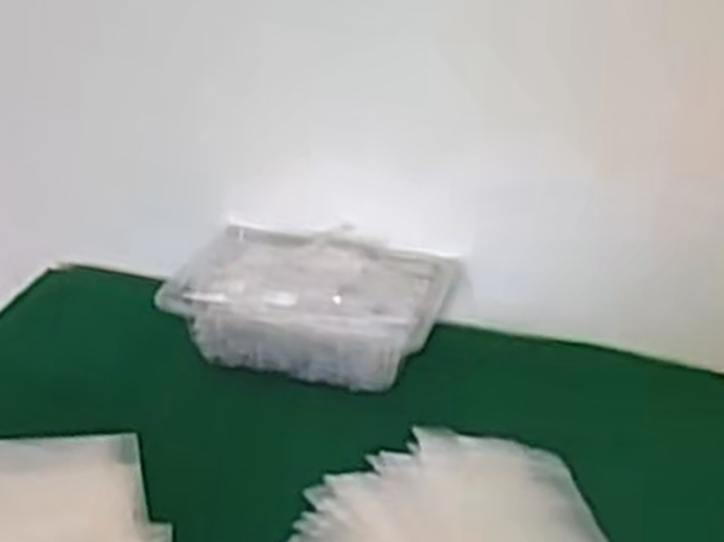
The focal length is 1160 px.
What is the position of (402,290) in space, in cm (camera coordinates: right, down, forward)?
(2.7, 1.3, 77.1)

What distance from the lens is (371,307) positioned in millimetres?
749

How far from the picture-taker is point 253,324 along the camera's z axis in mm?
742

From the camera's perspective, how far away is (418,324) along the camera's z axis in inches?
29.00

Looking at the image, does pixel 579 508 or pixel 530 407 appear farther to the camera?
pixel 530 407

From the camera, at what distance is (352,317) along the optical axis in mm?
737

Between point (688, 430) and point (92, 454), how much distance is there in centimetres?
35.9

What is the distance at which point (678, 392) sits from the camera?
73.5cm

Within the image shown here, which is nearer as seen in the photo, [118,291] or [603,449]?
[603,449]

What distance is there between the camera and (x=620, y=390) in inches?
28.90

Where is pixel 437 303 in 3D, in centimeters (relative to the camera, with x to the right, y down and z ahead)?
(4.9, 2.2, 76.3)

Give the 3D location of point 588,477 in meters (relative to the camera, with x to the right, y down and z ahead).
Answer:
(0.136, 0.124, 0.699)

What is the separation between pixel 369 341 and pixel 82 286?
0.25 meters

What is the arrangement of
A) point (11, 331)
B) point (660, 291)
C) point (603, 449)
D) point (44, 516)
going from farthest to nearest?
point (660, 291)
point (11, 331)
point (603, 449)
point (44, 516)

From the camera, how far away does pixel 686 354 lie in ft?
3.20

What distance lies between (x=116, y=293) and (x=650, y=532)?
41.9cm

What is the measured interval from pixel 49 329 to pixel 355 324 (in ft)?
0.78

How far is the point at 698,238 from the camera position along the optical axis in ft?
3.19

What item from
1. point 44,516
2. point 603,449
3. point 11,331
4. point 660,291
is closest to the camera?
point 44,516

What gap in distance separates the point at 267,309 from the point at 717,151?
1.413 feet

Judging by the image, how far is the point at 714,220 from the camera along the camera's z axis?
3.182 ft

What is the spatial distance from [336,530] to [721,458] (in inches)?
10.00

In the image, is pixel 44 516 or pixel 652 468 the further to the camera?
pixel 652 468
